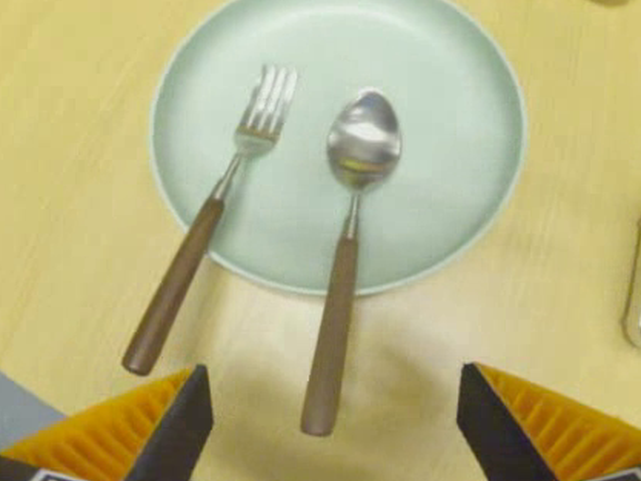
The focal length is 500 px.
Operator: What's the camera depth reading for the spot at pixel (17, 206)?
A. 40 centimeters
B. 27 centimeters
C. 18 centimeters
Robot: B.
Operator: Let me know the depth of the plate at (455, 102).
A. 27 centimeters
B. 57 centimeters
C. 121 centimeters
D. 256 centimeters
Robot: A.
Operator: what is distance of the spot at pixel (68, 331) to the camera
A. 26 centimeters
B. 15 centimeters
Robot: A.
